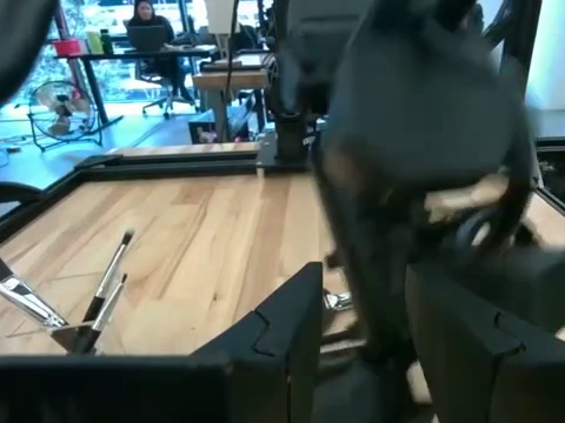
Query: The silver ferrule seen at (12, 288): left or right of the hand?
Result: Left, I think.
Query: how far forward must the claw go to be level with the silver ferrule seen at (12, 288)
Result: 11.9 centimeters along the approach axis.
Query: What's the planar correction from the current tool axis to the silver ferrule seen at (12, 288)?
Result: Move the gripper 22.0 centimeters left and 7.4 centimeters down.
